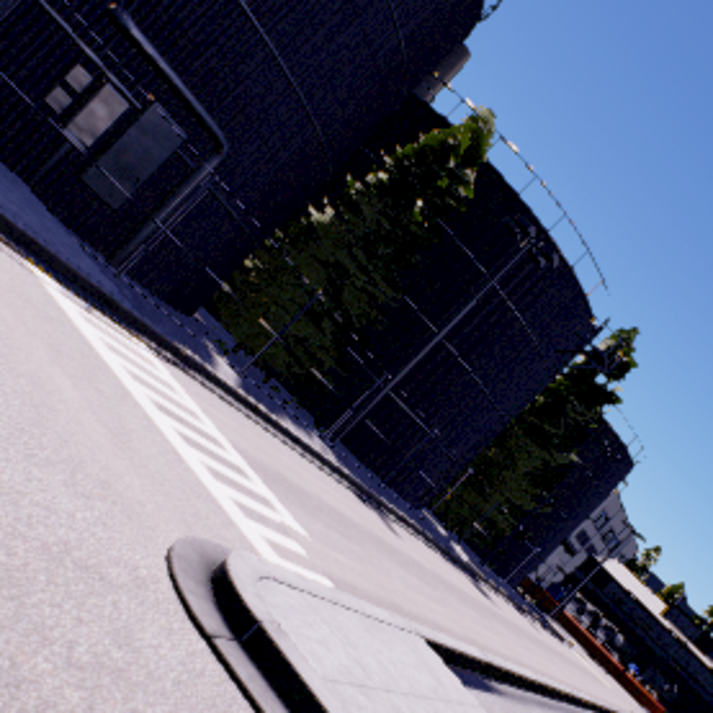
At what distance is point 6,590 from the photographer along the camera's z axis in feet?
13.8

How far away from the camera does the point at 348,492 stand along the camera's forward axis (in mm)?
21699

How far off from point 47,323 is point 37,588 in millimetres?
6236

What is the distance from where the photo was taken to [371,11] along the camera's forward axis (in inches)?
827

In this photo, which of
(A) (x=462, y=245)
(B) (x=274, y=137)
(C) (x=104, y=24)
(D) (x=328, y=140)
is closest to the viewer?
(C) (x=104, y=24)

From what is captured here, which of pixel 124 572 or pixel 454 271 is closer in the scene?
pixel 124 572

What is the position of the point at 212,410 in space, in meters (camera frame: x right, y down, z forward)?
(-2.51, 1.05, 14.73)

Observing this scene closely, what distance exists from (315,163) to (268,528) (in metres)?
15.4

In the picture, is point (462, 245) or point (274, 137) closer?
point (274, 137)

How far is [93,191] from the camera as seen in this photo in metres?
18.8

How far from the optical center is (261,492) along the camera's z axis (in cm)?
1192

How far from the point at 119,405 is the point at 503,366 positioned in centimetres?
2825

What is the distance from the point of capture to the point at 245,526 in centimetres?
945

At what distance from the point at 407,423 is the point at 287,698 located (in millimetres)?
29605

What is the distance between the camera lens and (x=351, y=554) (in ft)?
44.9

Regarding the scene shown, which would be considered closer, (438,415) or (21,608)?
(21,608)

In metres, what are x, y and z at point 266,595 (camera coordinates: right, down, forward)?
(-0.74, 2.02, 6.69)

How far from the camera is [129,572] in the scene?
5.66 metres

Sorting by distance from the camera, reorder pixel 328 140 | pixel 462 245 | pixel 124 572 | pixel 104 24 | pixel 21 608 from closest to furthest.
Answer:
pixel 21 608, pixel 124 572, pixel 104 24, pixel 328 140, pixel 462 245

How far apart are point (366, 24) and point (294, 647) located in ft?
59.5

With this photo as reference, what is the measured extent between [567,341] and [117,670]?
35.7 m

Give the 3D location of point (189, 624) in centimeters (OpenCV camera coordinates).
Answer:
(-117, 191, 568)

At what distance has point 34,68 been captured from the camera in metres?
17.5
